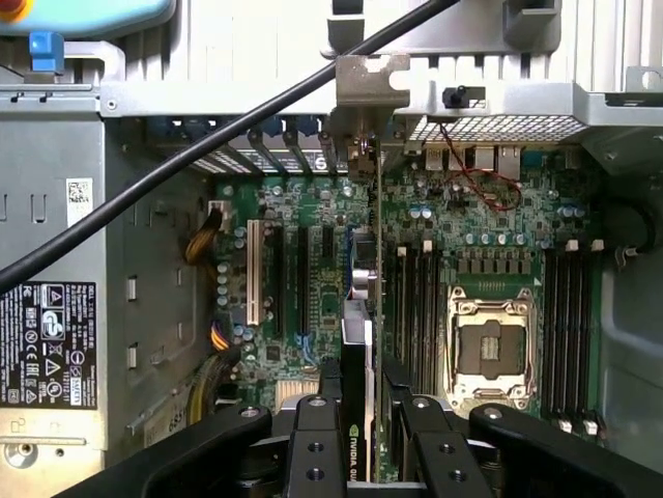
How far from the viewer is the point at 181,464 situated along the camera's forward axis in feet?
0.266

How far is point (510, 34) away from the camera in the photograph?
336 millimetres

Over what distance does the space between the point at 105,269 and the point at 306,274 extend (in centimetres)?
16.5

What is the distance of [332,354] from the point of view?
34.2 centimetres

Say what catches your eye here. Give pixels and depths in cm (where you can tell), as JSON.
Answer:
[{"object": "black cable", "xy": [206, 146]}, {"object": "gpu", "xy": [363, 342], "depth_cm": 13.0}]

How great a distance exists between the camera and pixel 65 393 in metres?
0.201

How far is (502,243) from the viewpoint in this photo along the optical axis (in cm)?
32.9

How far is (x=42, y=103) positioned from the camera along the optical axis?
0.193 metres

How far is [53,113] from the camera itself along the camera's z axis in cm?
19.4

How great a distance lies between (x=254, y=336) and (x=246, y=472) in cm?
25.2

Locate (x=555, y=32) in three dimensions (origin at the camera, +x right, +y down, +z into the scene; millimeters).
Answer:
(192, -188, 344)

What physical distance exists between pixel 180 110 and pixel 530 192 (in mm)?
276

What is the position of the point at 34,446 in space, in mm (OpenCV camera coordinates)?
(-150, 98, 204)

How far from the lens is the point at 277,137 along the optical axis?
0.233 meters

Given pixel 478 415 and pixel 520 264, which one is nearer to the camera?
pixel 478 415

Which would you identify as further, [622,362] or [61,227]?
[622,362]

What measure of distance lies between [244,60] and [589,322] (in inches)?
14.43

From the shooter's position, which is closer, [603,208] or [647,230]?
[647,230]
